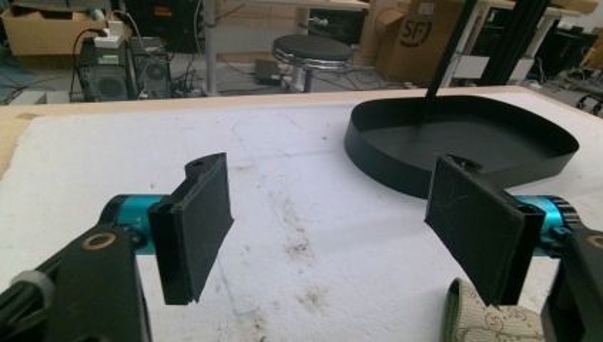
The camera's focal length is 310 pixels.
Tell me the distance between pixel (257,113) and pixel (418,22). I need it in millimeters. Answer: 2485 mm
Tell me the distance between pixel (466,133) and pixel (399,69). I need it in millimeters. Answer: 2420 mm
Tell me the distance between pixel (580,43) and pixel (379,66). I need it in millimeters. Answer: 2438 mm
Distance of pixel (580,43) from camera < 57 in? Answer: no
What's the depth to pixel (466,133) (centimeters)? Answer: 41.0 cm
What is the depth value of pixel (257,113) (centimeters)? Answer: 37.5 cm
